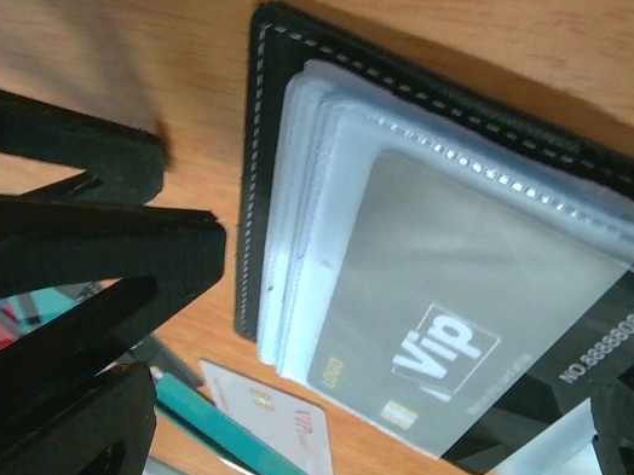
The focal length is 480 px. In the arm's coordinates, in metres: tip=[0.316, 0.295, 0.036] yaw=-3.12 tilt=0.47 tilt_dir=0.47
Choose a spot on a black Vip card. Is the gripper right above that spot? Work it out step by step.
Black Vip card: pixel (466, 306)
Spot straight below the gripper: (391, 348)
Error right in the image ≈ 0.014 m
Error up in the image ≈ 0.020 m
Image right, in the arm's axes = (cos(yaw), sin(yaw)) = (cos(-3.12), sin(-3.12)) = (-1.000, -0.022)
Image up, in the arm's axes = (-sin(yaw), cos(yaw)) = (0.022, -1.000)
Move = error right × image right + error up × image up = 0.014 × (-1.000, -0.022) + 0.020 × (0.022, -1.000) = (-0.014, -0.020) m
Target = tip + move = (0.316, 0.295) + (-0.014, -0.020) = (0.302, 0.275) m
Distance to move = √((-0.014)² + (-0.020)²) = 0.024 m
Lined up (within 0.02 m)? 0.024 ≥ 0.02, so no
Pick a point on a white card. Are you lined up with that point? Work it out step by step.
White card: pixel (283, 421)
Spot straight below the gripper: (391, 348)
Error right in the image ≈ -0.049 m
Error up in the image ≈ -0.088 m
Image right, in the arm's axes = (cos(yaw), sin(yaw)) = (cos(-3.12), sin(-3.12)) = (-1.000, -0.022)
Image up, in the arm's axes = (-sin(yaw), cos(yaw)) = (0.022, -1.000)
Move = error right × image right + error up × image up = -0.049 × (-1.000, -0.022) + (-0.088) × (0.022, -1.000) = (0.047, 0.089) m
Target = tip + move = (0.316, 0.295) + (0.047, 0.089) = (0.363, 0.384) m
Distance to move = √(0.047² + 0.089²) = 0.101 m
Lined up (within 0.02 m)? 0.101 ≥ 0.02, so no
